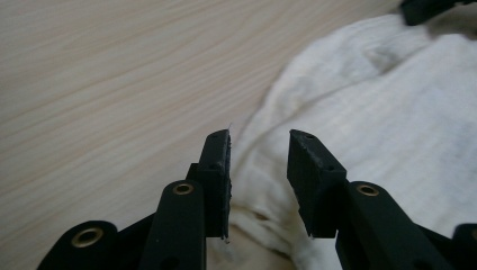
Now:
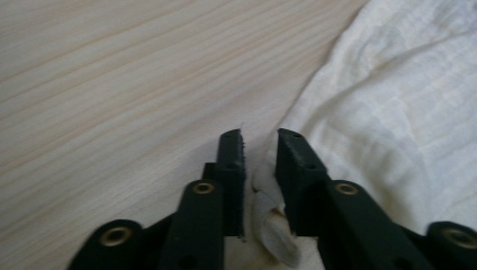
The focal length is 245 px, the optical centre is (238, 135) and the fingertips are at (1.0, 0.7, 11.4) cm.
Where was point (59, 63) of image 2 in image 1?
[62, 102]
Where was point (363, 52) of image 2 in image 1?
[288, 97]
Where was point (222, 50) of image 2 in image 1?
[190, 91]
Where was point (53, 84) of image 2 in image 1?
[57, 119]
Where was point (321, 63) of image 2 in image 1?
[256, 107]
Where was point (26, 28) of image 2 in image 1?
[36, 75]
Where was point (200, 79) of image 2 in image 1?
[175, 113]
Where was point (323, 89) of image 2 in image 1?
[258, 128]
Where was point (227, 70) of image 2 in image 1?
[194, 107]
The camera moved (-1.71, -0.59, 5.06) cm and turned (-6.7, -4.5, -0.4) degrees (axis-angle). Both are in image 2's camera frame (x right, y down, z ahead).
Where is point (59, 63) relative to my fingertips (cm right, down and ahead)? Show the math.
Same point in image 1: (62, 102)
Lens distortion: small
Corrected for the turn = (62, 102) rotated by (6.7, 4.5, 0.4) degrees = (86, 74)
Disparity in x = 86 - 59 = 27 px
Pixels from centre = 86 - 238 = -152 px
Depth = (focal length * move right - pixels from centre * move ahead) / disparity = (245 * (-1.71) - (-152) * 5.06) / 27 = (-418.95 - (-769.12)) / 27 = 350.17 / 27 = 13.0 cm
Right of the camera = (x - centre x) * depth / focal length = (59 - 238) * 13.0 / 245 = -9.5 cm
Down from the camera = (y - centre y) * depth / focal length = (63 - 135) * 13.0 / 245 = -3.8 cm
From the fingertips = (right, down, depth) - fingertips = (-9.5, -3.8, 13.0) - (1.0, 0.7, 11.4) = (-10.5, -4.5, 1.6) cm
Between the fingers? no
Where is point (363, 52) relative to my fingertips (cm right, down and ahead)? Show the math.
Same point in image 1: (288, 97)
Lens distortion: small
Corrected for the turn = (288, 97) rotated by (6.7, 4.5, 0.4) degrees = (310, 66)
Disparity in x = 310 - 363 = -53 px
Pixels from centre = 310 - 238 = 72 px
Depth = (focal length * move right - pixels from centre * move ahead) / disparity = (245 * (-1.71) - 72 * 5.06) / (-53) = (-418.95 - 364.32) / (-53) = -783.27 / (-53) = 14.8 cm
Right of the camera = (x - centre x) * depth / focal length = (363 - 238) * 14.8 / 245 = 7.6 cm
Down from the camera = (y - centre y) * depth / focal length = (52 - 135) * 14.8 / 245 = -5.0 cm
From the fingertips = (right, down, depth) - fingertips = (7.6, -5.0, 14.8) - (1.0, 0.7, 11.4) = (6.6, -5.7, 3.4) cm
Between the fingers? no
